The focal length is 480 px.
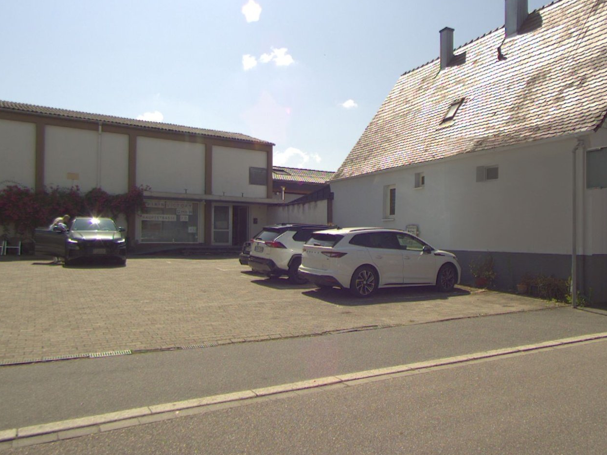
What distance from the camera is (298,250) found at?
39.1 ft

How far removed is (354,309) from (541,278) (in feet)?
17.5

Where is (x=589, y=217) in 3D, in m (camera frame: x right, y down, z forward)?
(6.65, -0.22, 11.02)

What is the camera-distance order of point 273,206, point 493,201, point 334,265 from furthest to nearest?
point 273,206, point 493,201, point 334,265

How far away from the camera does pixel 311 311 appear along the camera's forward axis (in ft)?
29.8

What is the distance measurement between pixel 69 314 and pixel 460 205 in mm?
10968

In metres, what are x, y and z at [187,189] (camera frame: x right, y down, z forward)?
(-6.11, -1.91, 25.47)

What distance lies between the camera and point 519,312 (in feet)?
29.9

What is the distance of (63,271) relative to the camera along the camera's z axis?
13831 millimetres

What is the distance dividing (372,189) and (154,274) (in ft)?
29.4

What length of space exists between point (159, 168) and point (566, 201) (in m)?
19.2

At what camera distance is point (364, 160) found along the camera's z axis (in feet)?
65.6

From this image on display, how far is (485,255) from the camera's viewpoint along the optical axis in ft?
44.5

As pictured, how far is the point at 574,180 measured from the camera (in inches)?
441

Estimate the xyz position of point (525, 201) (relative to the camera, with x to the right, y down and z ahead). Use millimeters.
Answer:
(5722, -635, 12245)

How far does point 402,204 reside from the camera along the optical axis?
16997 millimetres

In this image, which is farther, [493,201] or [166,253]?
[166,253]

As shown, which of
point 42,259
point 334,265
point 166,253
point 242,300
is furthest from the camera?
point 166,253

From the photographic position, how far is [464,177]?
14.4 meters

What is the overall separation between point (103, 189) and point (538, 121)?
18.6 m

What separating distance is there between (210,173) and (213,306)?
17789 millimetres

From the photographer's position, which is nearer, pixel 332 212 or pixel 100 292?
pixel 100 292

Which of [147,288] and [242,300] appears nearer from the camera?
[242,300]
